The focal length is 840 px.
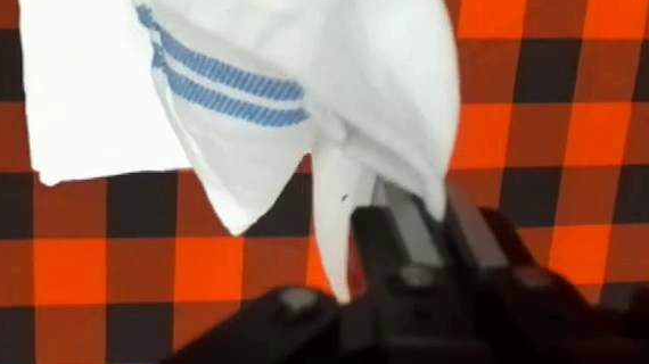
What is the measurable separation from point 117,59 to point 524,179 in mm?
257

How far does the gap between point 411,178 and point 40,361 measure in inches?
14.95

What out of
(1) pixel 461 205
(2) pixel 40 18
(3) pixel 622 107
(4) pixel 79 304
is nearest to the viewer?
(1) pixel 461 205

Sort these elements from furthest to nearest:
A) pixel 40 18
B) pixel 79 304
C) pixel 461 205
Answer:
1. pixel 79 304
2. pixel 40 18
3. pixel 461 205

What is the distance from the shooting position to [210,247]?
48.8 centimetres

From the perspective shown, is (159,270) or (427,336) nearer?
(427,336)

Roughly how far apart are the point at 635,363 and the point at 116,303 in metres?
0.415

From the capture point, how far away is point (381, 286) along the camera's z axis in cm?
13.2

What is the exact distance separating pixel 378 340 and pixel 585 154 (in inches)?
17.44

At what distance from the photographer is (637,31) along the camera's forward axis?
1.691 feet

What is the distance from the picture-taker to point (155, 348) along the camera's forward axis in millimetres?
497

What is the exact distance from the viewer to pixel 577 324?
4.79 inches

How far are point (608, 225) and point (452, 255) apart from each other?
434 millimetres

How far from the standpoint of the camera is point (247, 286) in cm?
50.0

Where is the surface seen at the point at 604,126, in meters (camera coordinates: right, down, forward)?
(0.172, -0.035, 0.529)

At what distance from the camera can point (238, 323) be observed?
0.117m

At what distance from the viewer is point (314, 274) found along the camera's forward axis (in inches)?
19.95

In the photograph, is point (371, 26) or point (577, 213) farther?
point (577, 213)

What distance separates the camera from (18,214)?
45.7cm

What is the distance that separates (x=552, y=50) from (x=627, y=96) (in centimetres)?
6.0

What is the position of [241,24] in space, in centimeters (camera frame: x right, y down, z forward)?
(-1.7, -3.2, 16.8)

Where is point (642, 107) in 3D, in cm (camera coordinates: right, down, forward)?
(19.6, -4.7, 53.2)

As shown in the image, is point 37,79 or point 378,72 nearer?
point 378,72
